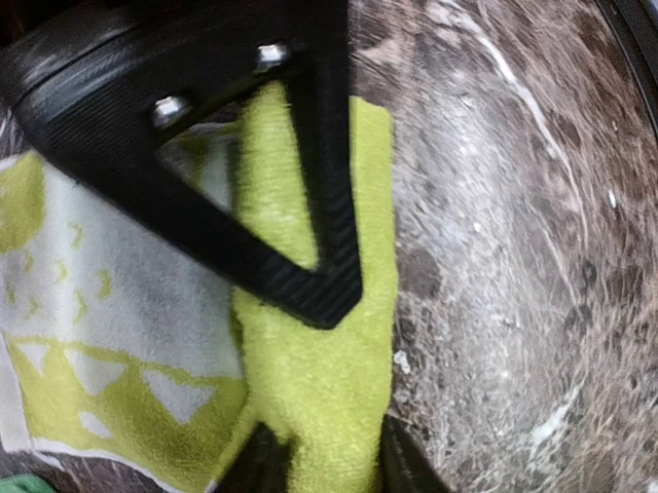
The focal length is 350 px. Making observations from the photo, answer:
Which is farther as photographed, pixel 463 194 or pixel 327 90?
pixel 463 194

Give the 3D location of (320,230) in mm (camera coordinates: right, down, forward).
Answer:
(0, -4, 80)

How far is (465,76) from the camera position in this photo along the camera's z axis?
0.116 m

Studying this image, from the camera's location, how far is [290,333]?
8.1cm

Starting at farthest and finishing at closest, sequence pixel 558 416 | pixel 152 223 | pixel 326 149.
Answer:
pixel 558 416, pixel 326 149, pixel 152 223

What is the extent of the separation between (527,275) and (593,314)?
34mm

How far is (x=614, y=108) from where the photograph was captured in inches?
4.26

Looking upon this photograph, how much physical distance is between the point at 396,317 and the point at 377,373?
2.8 centimetres

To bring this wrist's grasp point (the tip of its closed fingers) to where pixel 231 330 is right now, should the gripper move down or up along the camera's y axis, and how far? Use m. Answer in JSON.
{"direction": "up", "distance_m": 0.030}

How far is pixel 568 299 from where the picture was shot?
104mm

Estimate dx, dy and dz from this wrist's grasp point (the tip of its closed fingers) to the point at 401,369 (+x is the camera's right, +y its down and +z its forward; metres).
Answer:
(0.024, -0.014, 0.016)

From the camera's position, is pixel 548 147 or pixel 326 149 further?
pixel 548 147

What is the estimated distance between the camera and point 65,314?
0.336 feet

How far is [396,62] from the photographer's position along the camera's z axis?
4.71 inches

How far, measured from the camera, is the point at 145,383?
98 mm

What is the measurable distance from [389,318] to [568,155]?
0.312ft

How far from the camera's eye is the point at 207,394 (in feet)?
0.314

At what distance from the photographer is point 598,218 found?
4.15 inches

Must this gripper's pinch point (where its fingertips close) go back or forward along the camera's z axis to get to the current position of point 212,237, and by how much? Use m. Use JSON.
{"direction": "back", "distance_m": 0.033}

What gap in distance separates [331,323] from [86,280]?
0.282ft

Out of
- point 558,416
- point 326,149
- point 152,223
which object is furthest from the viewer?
point 558,416

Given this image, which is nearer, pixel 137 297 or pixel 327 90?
pixel 327 90

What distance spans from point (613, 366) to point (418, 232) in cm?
9.7

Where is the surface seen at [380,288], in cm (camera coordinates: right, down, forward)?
(1.6, 1.1, 9.3)

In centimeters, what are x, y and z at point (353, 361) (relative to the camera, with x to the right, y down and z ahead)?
(0.8, 2.8, 8.5)

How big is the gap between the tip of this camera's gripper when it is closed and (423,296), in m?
0.052

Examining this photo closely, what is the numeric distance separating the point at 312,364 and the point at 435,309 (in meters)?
0.049
